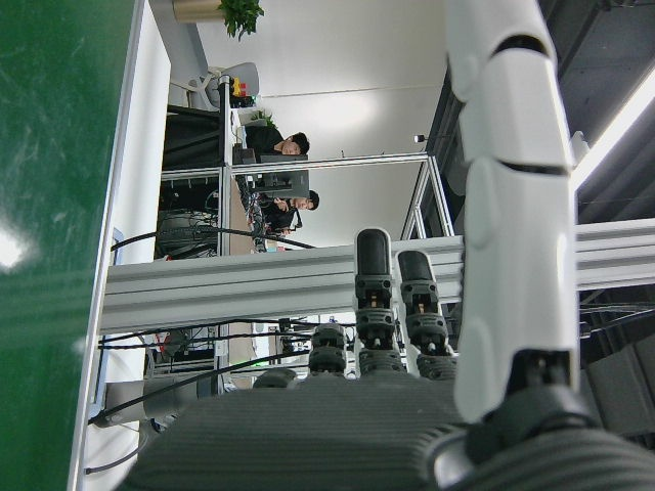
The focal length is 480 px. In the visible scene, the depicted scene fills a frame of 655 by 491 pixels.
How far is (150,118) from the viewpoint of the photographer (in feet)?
4.305

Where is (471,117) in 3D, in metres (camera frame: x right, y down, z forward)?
(0.036, -0.033, 0.119)

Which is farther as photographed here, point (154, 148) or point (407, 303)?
point (154, 148)

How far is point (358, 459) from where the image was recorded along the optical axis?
3.85 inches

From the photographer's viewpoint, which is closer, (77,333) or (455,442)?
(455,442)

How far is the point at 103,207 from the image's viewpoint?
0.325 meters

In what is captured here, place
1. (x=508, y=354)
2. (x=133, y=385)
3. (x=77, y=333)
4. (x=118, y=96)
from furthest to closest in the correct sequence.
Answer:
(x=133, y=385) > (x=118, y=96) > (x=77, y=333) > (x=508, y=354)

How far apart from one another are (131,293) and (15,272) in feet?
0.767

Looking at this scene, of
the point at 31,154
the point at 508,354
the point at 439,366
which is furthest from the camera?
the point at 31,154

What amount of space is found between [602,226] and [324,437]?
463 millimetres

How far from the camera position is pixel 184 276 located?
0.454 m

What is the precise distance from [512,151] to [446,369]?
0.410ft

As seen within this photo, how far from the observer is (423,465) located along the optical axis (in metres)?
0.095

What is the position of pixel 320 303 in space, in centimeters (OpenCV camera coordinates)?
(-0.8, 5.1, 44.7)

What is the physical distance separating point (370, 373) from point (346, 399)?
84 millimetres

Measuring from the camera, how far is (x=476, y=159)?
114mm

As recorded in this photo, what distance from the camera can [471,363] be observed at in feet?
0.349

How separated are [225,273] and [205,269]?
0.021 m

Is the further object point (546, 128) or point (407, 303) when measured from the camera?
point (407, 303)

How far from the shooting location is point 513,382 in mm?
99

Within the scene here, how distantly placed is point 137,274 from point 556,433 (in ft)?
1.401

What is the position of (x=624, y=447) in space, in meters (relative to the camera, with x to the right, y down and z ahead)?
(0.058, 0.039, 0.092)

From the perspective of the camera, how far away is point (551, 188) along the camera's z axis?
104 mm
